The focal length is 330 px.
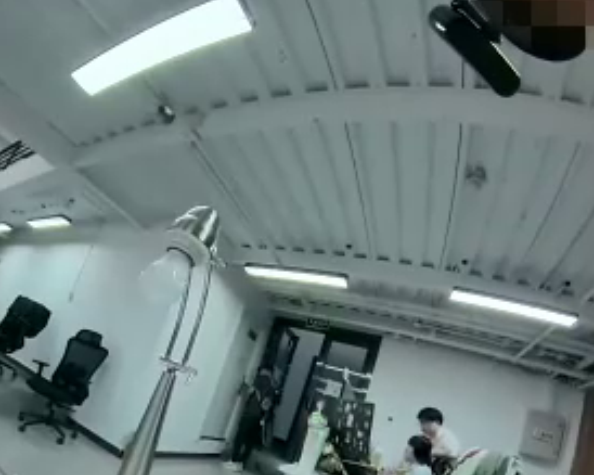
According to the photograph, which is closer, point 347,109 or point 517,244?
point 347,109

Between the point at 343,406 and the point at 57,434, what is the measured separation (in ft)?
9.617

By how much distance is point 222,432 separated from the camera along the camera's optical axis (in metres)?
4.174

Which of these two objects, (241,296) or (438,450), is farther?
(241,296)

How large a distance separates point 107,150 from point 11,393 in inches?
115.51

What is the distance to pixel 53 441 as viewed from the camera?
2.103 meters

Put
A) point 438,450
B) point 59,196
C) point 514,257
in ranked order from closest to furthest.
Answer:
1. point 438,450
2. point 514,257
3. point 59,196

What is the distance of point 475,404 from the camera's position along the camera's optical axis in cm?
422.5

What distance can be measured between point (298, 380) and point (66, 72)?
4.690 meters

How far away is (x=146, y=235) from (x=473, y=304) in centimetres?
426.1

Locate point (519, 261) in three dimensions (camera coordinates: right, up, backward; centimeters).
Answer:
(213.2, -9.8, -306.5)

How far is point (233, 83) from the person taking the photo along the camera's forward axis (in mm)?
2319

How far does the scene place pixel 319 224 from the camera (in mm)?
3564

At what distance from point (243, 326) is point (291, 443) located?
1915 millimetres

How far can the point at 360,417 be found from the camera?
1.411 metres

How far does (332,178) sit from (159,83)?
1540mm

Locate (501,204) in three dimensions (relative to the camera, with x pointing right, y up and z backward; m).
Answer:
(1.605, 0.335, -2.609)

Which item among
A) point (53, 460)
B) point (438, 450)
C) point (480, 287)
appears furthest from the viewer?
point (480, 287)

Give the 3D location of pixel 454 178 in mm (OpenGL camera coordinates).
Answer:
(1166, 477, -2558)

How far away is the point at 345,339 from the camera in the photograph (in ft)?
16.403

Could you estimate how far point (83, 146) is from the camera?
3116mm

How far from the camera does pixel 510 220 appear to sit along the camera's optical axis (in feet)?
8.872

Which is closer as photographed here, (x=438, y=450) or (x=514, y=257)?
(x=438, y=450)
